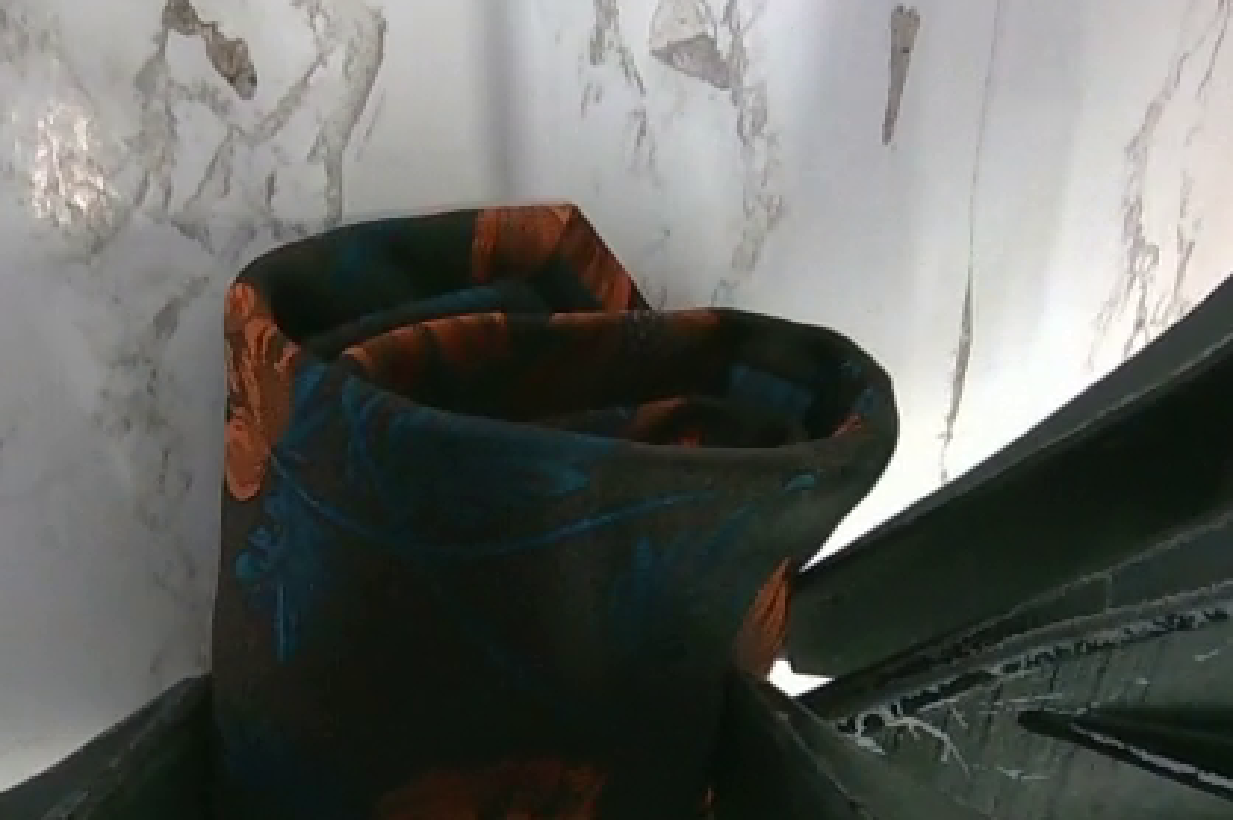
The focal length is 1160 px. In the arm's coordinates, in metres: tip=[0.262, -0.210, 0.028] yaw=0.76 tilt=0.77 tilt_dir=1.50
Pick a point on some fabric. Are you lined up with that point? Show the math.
Fabric: pixel (529, 502)
Where the gripper would land if lowered vertically: (464, 697)
Offset right in the image: about -0.014 m (measured in the arm's xy plane; from this camera angle, the point appears right of the landing spot)
Offset up in the image: about 0.040 m
Image right, in the arm's axes = (cos(yaw), sin(yaw)) = (cos(0.76), sin(0.76)) = (0.725, 0.689)
Image up, in the arm's axes = (-sin(yaw), cos(yaw)) = (-0.689, 0.725)
Move = offset right * image right + offset up * image up = -0.014 * (0.725, 0.689) + 0.040 * (-0.689, 0.725) = (-0.038, 0.019) m
Goal = tip + move = (0.262, -0.210) + (-0.038, 0.019) = (0.224, -0.191) m
Length of the move = sqrt((-0.038)^2 + 0.019^2) = 0.042 m
Lined up (within 0.02 m)? 0.042 >= 0.02, so no
